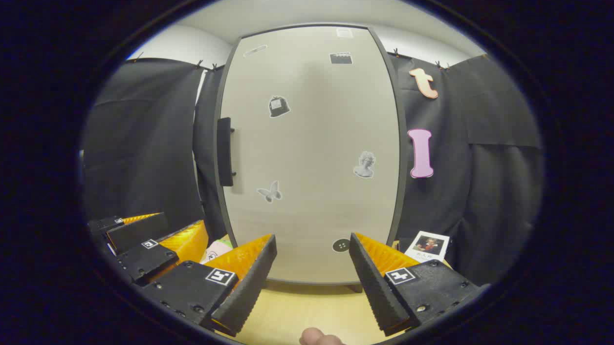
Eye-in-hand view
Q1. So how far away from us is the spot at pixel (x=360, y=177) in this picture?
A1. 10.1 inches.

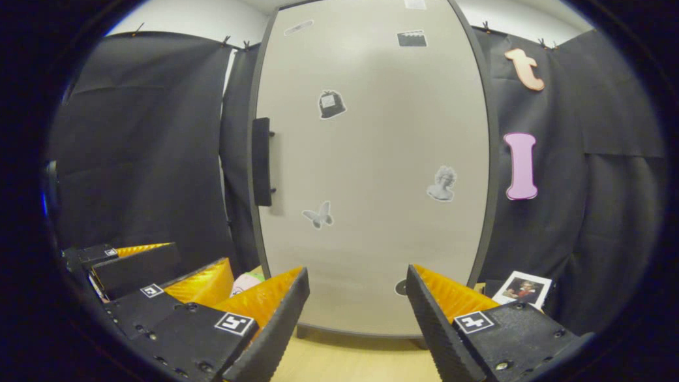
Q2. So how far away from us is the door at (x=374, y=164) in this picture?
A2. 10.4 inches.

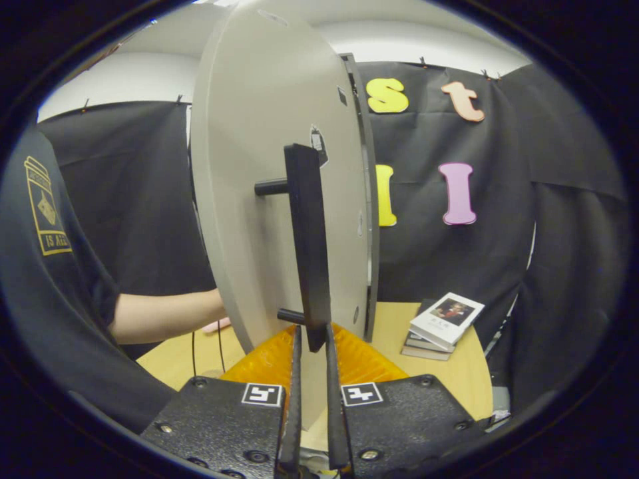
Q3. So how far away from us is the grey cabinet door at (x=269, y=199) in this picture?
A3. 5.2 inches.

